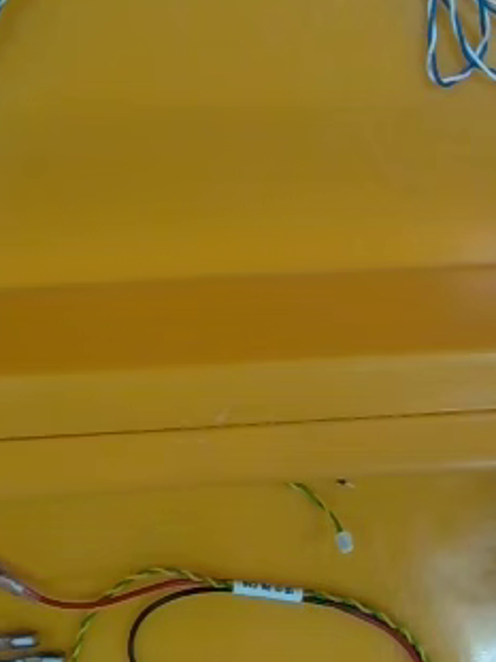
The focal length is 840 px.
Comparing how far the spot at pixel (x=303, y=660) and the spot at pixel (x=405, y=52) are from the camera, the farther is the spot at pixel (x=303, y=660).
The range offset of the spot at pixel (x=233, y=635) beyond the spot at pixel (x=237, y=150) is 4.7 cm.
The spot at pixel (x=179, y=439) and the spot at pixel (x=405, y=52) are 12.5 cm apart.
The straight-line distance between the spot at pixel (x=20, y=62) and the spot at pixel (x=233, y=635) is 19.5 cm.
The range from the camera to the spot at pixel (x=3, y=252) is 23.7 cm.
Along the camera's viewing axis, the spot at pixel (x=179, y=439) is 19.4 cm out.
